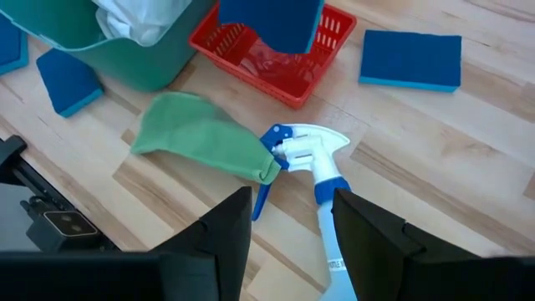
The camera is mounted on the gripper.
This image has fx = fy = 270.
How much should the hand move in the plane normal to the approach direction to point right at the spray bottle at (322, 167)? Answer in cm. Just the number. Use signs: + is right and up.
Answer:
(3.9, -4.7)
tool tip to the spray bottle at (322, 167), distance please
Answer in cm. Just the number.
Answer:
14.7
